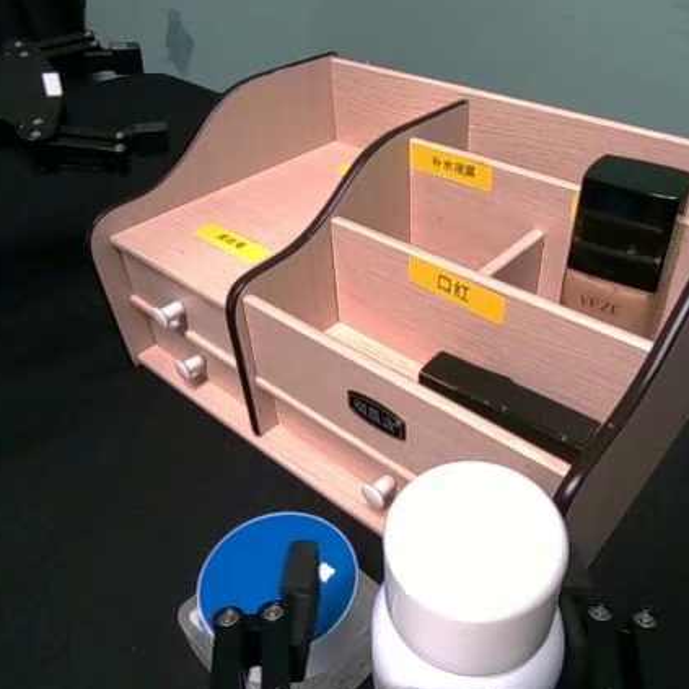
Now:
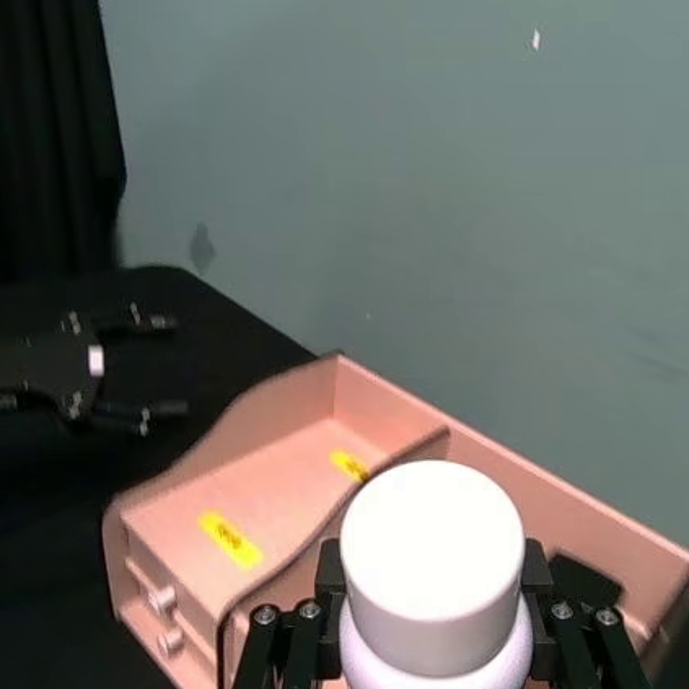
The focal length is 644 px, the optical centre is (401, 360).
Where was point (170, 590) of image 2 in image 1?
[176, 304]
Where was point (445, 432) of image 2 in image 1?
[463, 102]
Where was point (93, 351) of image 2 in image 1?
[47, 74]
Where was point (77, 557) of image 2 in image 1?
[87, 320]
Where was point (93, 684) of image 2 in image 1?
[120, 419]
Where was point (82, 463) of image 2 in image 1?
[81, 245]
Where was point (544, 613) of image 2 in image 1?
on the gripper
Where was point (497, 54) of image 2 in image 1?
out of view
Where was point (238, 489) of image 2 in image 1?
[237, 204]
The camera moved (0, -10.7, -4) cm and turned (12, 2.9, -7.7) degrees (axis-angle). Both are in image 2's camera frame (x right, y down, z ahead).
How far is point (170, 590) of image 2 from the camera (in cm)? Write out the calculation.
Match in image 1: (176, 304)
Lens distortion: small
With the camera's turn undone = (176, 304) rotated by (-12, -2.9, 7.7) degrees = (140, 407)
Disparity in y = 407 - 590 = -183 px
Pixels from centre = 407 - 360 = 47 px
Depth = (focal length * move down - pixels from centre * move ahead) / disparity = (644 * (-10.7) - 47 * (-4)) / (-183) = (-6890.8 - (-188)) / (-183) = -6702.8 / (-183) = 36.6 cm
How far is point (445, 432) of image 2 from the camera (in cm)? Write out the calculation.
Match in image 1: (463, 102)
Lens distortion: small
With the camera's turn undone = (463, 102) rotated by (-12, -2.9, 7.7) degrees = (451, 256)
Disparity in y = 256 - 432 = -176 px
Pixels from centre = 256 - 360 = -104 px
Depth = (focal length * move down - pixels from centre * move ahead) / disparity = (644 * (-10.7) - (-104) * (-4)) / (-176) = (-6890.8 - 416) / (-176) = -7306.8 / (-176) = 41.5 cm
